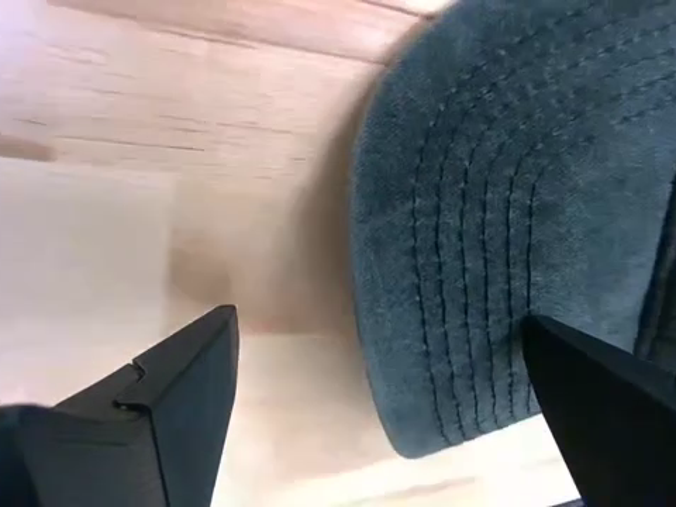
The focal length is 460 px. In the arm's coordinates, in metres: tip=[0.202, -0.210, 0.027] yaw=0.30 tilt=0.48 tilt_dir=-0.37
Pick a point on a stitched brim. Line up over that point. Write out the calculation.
Stitched brim: pixel (461, 240)
Going straight down, the gripper lands at: (384, 301)
Error right in the image ≈ 0.022 m
Error up in the image ≈ 0.013 m
Image right, in the arm's axes = (cos(yaw), sin(yaw)) = (cos(0.30), sin(0.30)) = (0.955, 0.296)
Image up, in the arm's axes = (-sin(yaw), cos(yaw)) = (-0.296, 0.955)
Move = error right × image right + error up × image up = 0.022 × (0.955, 0.296) + 0.013 × (-0.296, 0.955) = (0.017, 0.019) m
New position = tip + move = (0.202, -0.210) + (0.017, 0.019) = (0.219, -0.191) m
Length of the move = √(0.017² + 0.019²) = 0.025 m
Lined up before the move (within 0.02 m)? 0.025 ≥ 0.02, so no
